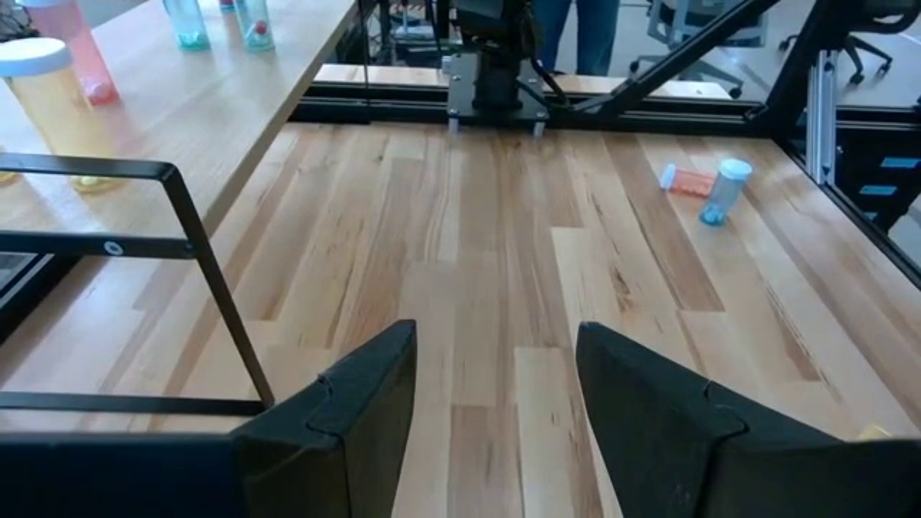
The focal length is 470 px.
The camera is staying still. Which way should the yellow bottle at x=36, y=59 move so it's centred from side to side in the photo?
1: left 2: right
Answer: 2
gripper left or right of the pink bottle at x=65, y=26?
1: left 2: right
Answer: 2
